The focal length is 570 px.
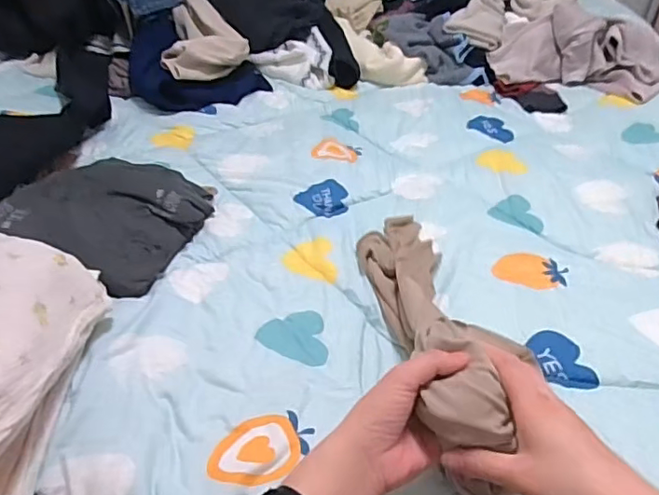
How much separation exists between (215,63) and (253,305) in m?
0.613

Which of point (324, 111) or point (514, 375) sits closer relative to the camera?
point (514, 375)

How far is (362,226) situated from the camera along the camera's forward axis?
79.4 centimetres

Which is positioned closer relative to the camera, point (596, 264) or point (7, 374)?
point (7, 374)

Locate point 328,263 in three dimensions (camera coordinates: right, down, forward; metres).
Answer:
(-0.001, 0.021, 0.736)

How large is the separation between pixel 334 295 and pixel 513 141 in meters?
0.528

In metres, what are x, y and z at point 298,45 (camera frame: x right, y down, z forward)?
(-0.065, -0.428, 1.197)

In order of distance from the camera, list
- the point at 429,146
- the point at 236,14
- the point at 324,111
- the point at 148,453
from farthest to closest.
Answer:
the point at 236,14 > the point at 324,111 > the point at 429,146 > the point at 148,453

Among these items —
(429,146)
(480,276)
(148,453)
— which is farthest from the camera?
(429,146)

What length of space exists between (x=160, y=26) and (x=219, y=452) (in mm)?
878

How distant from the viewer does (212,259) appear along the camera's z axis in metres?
0.739

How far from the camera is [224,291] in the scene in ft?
2.238

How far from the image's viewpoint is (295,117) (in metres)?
1.059

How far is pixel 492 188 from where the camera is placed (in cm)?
88.4

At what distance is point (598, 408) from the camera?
0.558 meters

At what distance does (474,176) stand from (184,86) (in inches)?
21.94

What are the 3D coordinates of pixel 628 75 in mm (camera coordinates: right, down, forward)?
(609, -349, 1157)

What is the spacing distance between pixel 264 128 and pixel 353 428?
71.8cm

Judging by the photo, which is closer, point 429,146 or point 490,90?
point 429,146

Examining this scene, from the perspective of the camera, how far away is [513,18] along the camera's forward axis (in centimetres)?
123.6

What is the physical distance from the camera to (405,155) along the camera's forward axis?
96.5 cm

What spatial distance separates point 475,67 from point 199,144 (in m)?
0.633

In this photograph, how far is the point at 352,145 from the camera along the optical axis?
98.1cm
